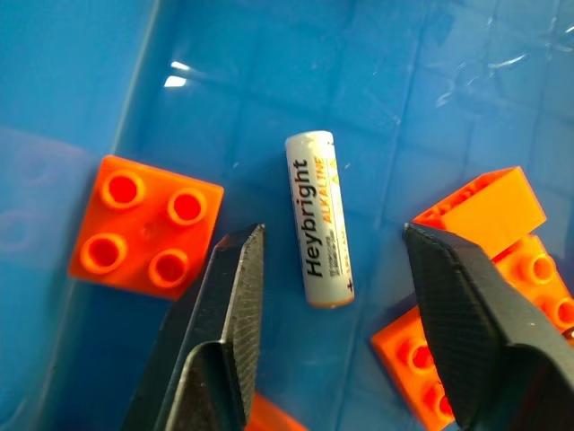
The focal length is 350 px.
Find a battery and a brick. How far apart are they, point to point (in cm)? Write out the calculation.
Battery: pixel (319, 220), depth ≈ 10.1 cm
Brick: pixel (148, 235), depth ≈ 8.8 cm
Offset across the image ≈ 4.4 cm
Depth offset = 10.1 − 8.8 = 1.3 cm
Total distance = √(offset across the image² + depth offset²) = √(4.4² + 1.3²) = 4.6 cm
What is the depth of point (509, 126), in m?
0.134
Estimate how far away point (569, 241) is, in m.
0.133
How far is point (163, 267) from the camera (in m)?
0.089
